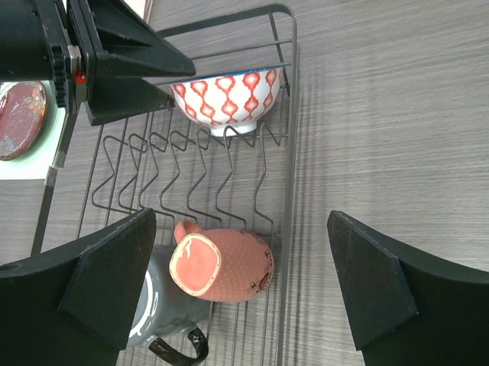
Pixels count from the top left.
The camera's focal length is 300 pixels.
Moving the bowl located at (234,99) over to the rack located at (157,160) requires a horizontal shift in the frame to the left.
toward the mug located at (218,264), the camera-relative depth direction for the rack located at (157,160): closer
The answer for where the mug is vertically in the image relative to the bowl located at (234,99) is down.
Relative to the mug, the gripper is on the right.
In this shot, the vertical image direction of the bowl located at (234,99) with respect to the rack located at (157,160) is up.
toward the bowl located at (234,99), the camera-relative depth direction for the rack located at (157,160): closer
